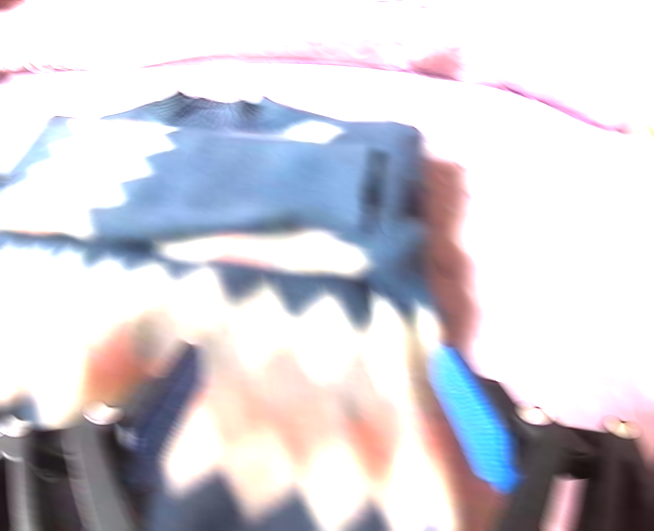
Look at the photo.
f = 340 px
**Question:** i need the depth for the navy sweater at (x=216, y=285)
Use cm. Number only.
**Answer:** 22.1

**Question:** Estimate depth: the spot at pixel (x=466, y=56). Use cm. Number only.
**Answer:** 52.8

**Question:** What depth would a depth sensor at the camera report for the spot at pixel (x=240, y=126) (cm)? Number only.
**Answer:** 35.0

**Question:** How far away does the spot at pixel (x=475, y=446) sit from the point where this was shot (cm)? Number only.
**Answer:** 7.8

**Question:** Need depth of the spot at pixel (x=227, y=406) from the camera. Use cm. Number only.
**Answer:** 18.3

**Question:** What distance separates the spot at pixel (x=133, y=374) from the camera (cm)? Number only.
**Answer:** 17.6

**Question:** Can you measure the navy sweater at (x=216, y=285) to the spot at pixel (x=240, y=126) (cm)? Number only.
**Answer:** 21.2

